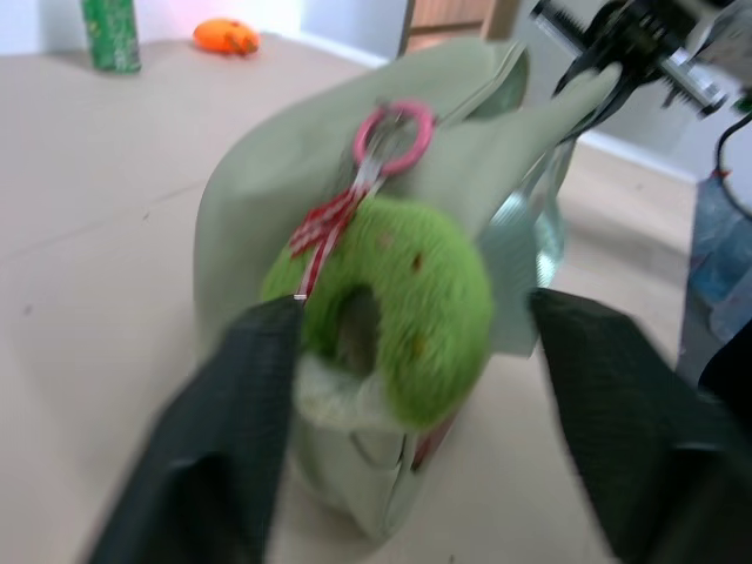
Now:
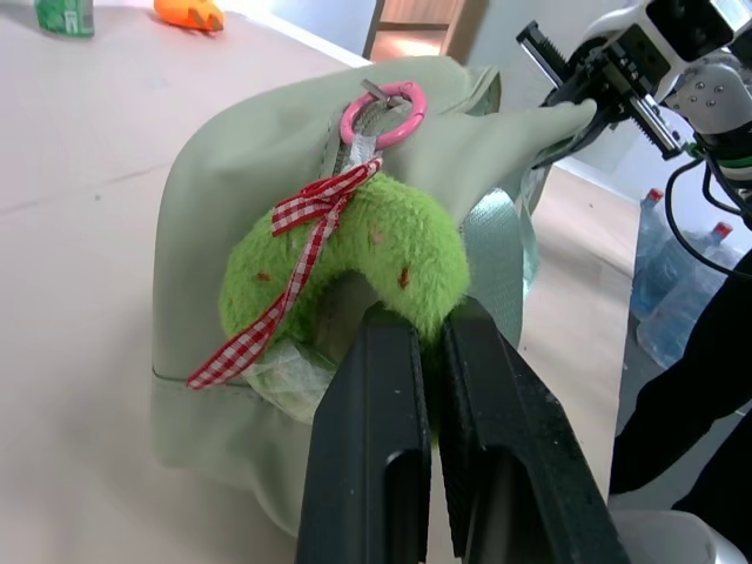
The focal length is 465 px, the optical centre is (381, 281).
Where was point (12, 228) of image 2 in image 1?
[70, 249]
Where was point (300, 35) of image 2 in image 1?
[332, 47]
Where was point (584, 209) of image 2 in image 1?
[632, 191]
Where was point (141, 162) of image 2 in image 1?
[183, 181]
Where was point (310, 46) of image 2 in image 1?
[342, 56]
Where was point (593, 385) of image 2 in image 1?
hidden
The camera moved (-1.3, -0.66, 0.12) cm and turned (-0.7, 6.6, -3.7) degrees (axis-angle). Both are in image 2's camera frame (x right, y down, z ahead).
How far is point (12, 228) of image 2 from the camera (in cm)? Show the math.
In image 1: (70, 249)
Lens distortion: too large to triangulate
Depth ≈ 25.8 cm
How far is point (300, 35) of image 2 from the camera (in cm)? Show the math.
In image 1: (332, 47)
Lens distortion: small
Without the rotation = (332, 47) rotated by (0.7, -6.6, 3.7) degrees = (292, 31)
Disparity in x = 292 − 300 = -8 px, too small to triangulate
Depth ≈ 83.8 cm
